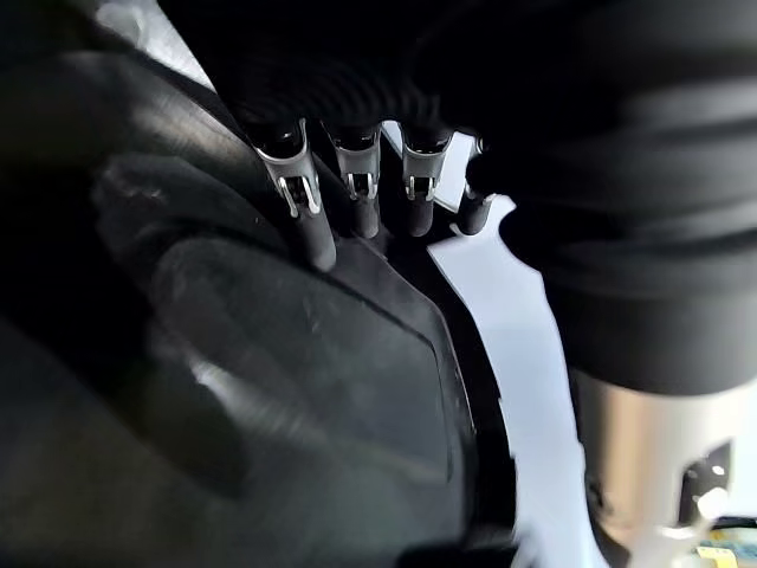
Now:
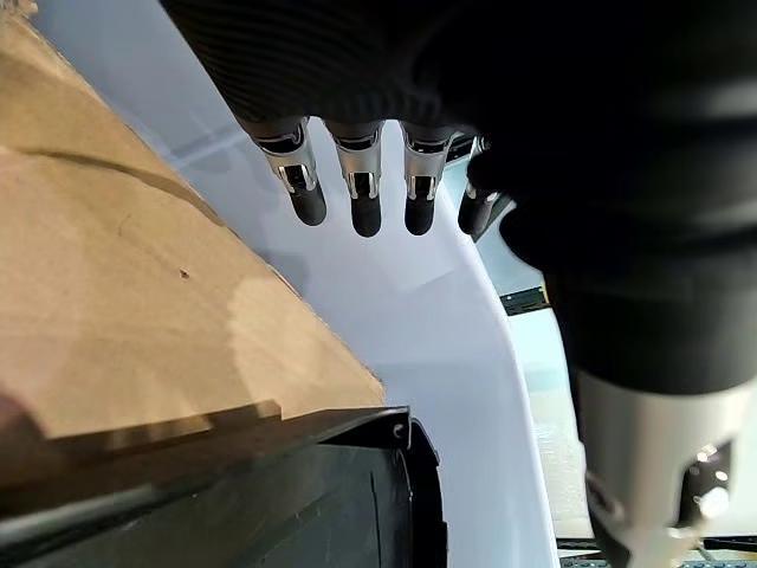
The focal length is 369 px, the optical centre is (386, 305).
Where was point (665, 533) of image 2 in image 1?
on the gripper
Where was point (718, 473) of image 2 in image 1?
on the gripper
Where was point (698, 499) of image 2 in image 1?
on the gripper
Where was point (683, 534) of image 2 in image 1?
on the gripper
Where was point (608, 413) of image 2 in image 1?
on the gripper
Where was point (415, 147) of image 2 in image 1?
on the gripper
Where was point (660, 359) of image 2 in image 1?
on the gripper
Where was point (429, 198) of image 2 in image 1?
on the gripper
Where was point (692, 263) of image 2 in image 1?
on the gripper
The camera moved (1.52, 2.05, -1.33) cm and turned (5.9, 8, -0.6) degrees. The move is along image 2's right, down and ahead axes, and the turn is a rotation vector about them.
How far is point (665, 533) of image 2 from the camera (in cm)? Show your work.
Same point in image 1: it moves with the camera, so can't triangulate
Depth by eye ≈ 7.3 cm
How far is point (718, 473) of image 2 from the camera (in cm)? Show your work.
Same point in image 1: it moves with the camera, so can't triangulate
Depth by eye ≈ 6.6 cm
